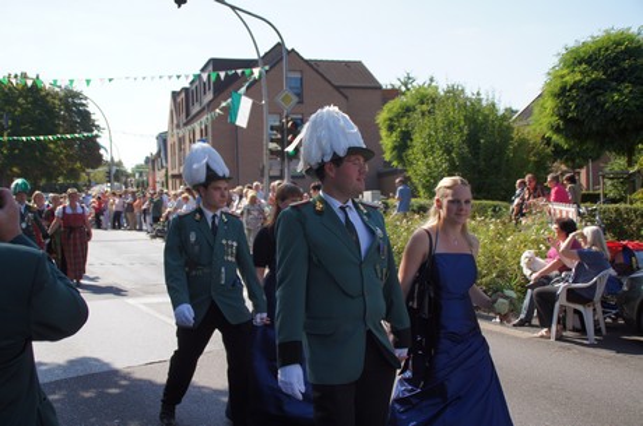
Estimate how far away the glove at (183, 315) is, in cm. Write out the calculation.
Edge pixels: (184, 303), (184, 327)
Physical span ~ 16.3 cm
Span in the image = 327 - 303 = 24 px
Focal length ~ 750 px
Distance from the camera = focal length * physical span / span in the image = 750 * 16.3 / 24 = 509.4 cm
